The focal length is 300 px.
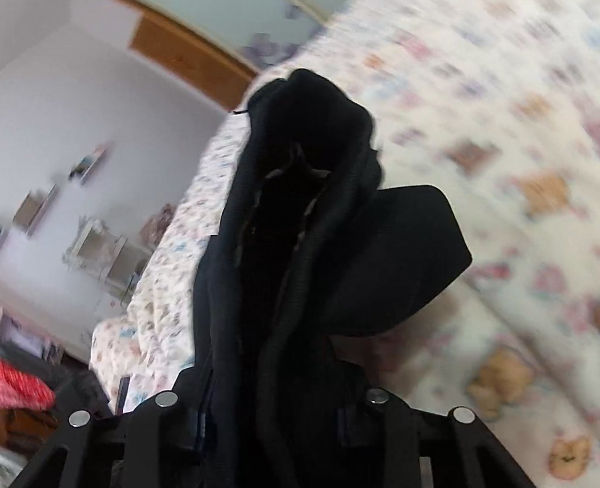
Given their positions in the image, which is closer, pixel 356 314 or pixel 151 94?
pixel 356 314

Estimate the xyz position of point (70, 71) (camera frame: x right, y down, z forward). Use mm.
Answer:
(-2346, -1931, 2036)

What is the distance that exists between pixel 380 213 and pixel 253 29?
2.418 metres

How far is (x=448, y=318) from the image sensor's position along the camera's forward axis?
13.7 centimetres

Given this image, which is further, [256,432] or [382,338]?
[382,338]

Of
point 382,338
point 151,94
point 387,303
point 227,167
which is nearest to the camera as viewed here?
point 387,303

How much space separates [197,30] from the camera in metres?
1.888

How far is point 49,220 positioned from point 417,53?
8.760ft

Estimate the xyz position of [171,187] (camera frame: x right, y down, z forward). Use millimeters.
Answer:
(-1244, -569, 2676)

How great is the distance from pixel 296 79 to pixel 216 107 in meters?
3.738

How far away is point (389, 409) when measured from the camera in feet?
0.224

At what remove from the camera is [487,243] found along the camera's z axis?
141mm

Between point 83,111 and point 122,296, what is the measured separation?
1892mm

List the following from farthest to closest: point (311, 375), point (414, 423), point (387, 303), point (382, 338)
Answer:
point (382, 338)
point (387, 303)
point (311, 375)
point (414, 423)

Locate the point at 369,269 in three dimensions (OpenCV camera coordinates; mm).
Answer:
(25, 9, 104)

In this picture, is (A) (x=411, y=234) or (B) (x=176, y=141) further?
(B) (x=176, y=141)

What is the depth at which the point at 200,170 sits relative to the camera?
97.8 centimetres

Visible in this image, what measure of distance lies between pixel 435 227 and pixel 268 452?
0.327 ft

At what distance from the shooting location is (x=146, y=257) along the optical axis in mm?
2186

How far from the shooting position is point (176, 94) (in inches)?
115.79

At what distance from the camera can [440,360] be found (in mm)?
127

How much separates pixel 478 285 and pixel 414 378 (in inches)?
2.26

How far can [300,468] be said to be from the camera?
0.210ft
